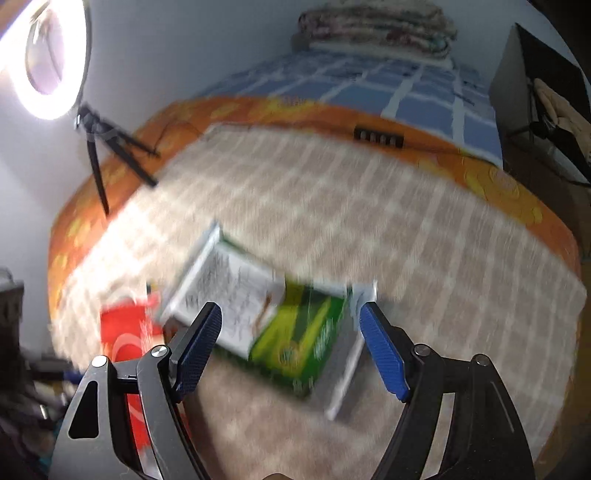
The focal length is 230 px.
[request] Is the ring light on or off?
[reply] On
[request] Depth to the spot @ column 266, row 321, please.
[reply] 13.8 centimetres
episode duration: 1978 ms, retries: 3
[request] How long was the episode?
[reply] The episode lasted 1978 ms.
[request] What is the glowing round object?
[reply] A ring light
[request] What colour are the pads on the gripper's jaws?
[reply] The pads are blue.
